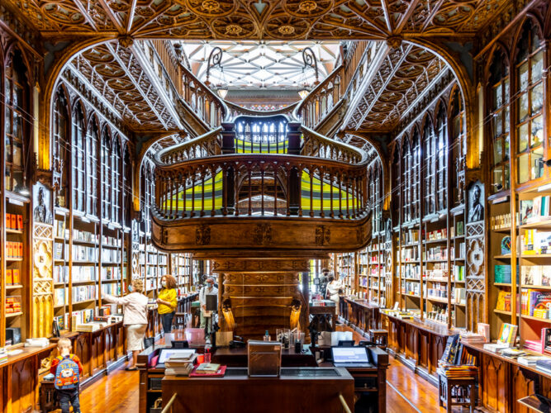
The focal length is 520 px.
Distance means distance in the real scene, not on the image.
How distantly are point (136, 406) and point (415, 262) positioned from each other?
534 centimetres

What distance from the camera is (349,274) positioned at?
15504mm

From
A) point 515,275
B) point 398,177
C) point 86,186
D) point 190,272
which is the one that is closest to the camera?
point 515,275

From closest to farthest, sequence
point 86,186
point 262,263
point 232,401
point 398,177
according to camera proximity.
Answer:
point 232,401, point 262,263, point 86,186, point 398,177

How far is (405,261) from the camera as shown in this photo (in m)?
9.80

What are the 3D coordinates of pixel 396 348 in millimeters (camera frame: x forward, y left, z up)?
(9590, -2236, -2610)

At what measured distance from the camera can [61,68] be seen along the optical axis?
20.3 ft

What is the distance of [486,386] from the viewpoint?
571 cm

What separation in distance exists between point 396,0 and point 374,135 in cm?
558

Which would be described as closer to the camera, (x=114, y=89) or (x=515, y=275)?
(x=515, y=275)

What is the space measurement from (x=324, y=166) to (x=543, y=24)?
236 centimetres

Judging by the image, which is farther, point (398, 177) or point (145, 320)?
point (398, 177)

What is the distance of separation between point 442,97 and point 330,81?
3861 mm

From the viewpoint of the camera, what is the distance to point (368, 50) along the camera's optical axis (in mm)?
8495

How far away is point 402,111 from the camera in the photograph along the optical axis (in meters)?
9.58

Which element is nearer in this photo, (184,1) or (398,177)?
(184,1)

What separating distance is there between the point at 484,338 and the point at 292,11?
13.6 ft

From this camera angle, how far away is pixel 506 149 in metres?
5.60

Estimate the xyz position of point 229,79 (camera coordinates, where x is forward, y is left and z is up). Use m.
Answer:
(20.65, 1.84, 5.05)

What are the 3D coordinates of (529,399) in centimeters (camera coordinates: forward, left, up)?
(455, -221, -168)

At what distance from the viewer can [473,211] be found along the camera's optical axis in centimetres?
620

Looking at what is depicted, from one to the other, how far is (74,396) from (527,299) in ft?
15.0

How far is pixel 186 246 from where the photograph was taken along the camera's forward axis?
520cm
